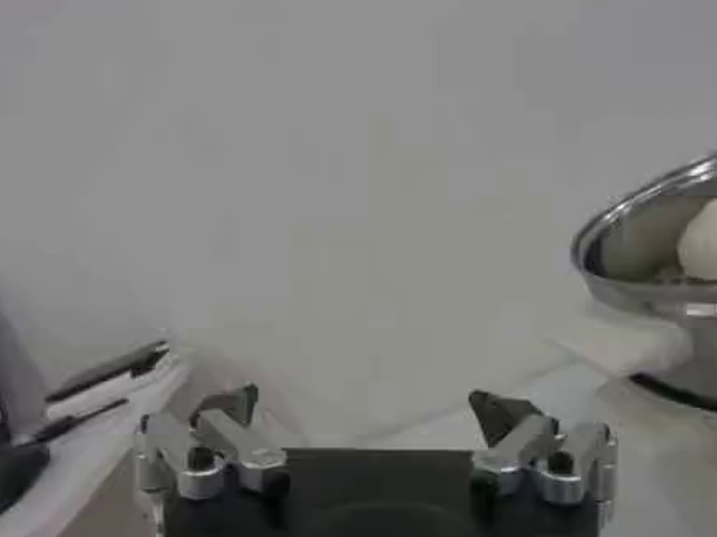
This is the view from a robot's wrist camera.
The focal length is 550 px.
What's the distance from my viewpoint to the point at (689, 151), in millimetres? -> It's roughly 628 mm from the lens.
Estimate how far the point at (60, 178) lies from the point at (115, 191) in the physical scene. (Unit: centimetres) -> ~7.5 cm
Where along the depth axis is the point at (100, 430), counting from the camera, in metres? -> It's 0.570 m away.
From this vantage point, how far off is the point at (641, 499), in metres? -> Around 0.453 m.
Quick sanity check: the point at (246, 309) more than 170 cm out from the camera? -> nope
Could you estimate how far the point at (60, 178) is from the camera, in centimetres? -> Close to 68.9 cm.
